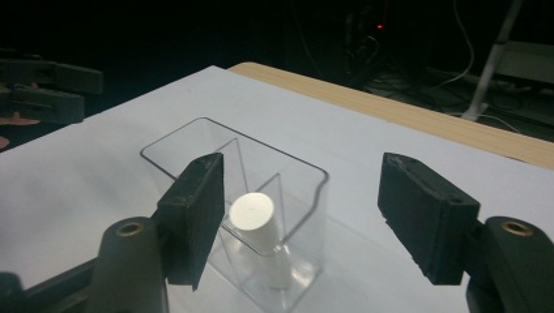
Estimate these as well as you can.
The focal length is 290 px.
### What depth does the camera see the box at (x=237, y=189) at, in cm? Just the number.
23.9

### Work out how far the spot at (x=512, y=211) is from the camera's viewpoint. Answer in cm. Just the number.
25.3

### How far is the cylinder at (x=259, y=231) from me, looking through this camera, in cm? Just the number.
15.5

